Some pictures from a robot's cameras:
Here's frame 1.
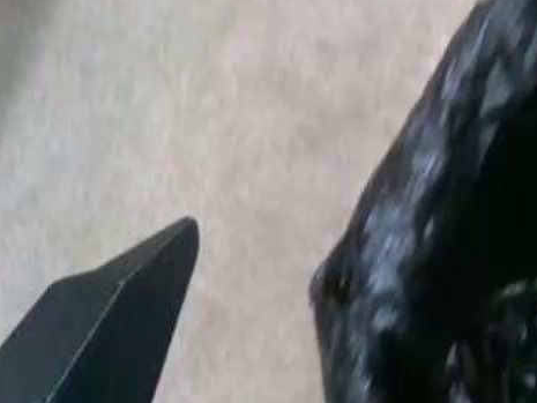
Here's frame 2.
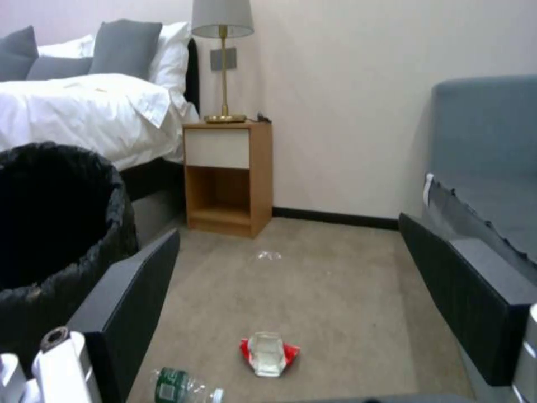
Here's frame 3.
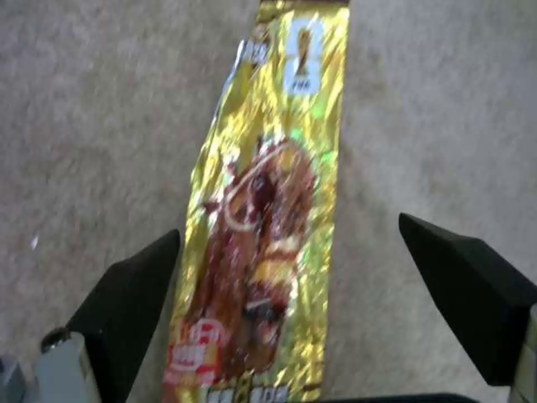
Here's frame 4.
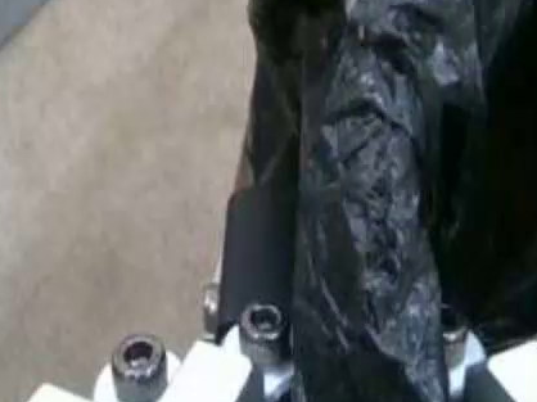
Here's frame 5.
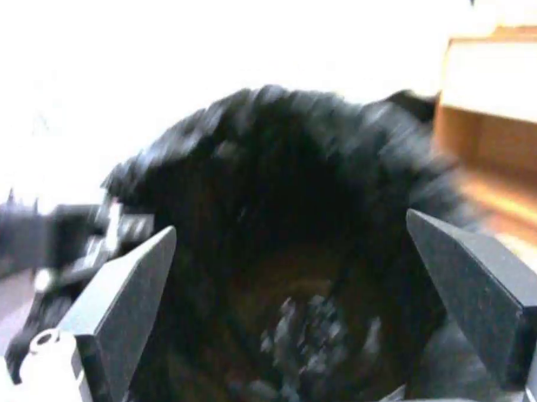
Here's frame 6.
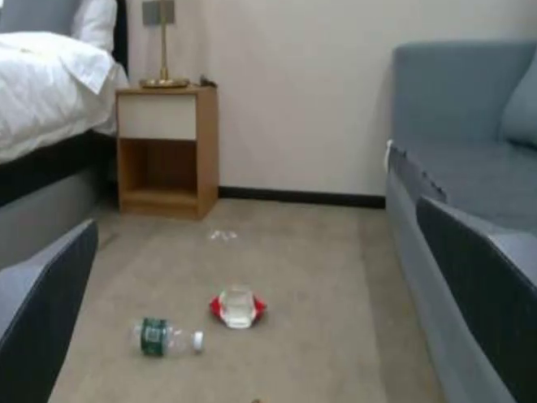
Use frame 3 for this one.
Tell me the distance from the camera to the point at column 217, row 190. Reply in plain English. It's about 13.3 centimetres away.
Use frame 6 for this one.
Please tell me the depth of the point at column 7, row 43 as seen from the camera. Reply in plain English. About 142.0 centimetres from the camera.
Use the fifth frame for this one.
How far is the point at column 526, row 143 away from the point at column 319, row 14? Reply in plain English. roughly 82.8 centimetres
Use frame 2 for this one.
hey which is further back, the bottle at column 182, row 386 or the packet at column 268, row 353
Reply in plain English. That would be the packet.
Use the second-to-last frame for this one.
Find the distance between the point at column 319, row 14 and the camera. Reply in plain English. 72.9 centimetres.
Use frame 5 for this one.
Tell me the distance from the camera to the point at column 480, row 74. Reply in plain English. Close to 82.0 centimetres.
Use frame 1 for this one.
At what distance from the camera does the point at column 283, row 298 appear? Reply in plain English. I'd say 41.7 centimetres.
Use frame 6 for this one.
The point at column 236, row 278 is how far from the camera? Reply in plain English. About 131.9 centimetres.
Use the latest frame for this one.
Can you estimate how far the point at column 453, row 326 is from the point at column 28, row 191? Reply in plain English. The distance is about 129.3 centimetres.
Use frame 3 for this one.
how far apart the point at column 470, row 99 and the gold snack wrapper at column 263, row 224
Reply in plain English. It's about 16.3 centimetres.
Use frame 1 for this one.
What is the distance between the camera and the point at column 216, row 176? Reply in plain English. Close to 45.6 centimetres.
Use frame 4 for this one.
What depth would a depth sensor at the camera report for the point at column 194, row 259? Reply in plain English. Maybe 53.8 centimetres.
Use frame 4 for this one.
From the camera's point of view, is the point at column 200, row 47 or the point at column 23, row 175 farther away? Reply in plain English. The point at column 200, row 47, by depth.
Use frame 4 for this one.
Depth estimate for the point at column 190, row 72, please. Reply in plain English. Estimated at 63.9 centimetres.
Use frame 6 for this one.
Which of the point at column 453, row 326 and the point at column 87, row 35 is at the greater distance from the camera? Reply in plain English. Farther: the point at column 87, row 35
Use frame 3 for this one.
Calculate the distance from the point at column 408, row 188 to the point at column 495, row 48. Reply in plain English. It comes to 11.5 centimetres.
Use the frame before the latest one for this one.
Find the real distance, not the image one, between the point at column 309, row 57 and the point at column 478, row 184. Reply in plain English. 74.0 centimetres or so.
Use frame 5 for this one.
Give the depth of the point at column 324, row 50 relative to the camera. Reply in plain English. Roughly 73.5 centimetres.
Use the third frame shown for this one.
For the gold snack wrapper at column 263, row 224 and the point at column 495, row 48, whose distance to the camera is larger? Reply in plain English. The point at column 495, row 48 lies farther out.
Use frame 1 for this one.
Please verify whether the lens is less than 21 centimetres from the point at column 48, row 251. No.
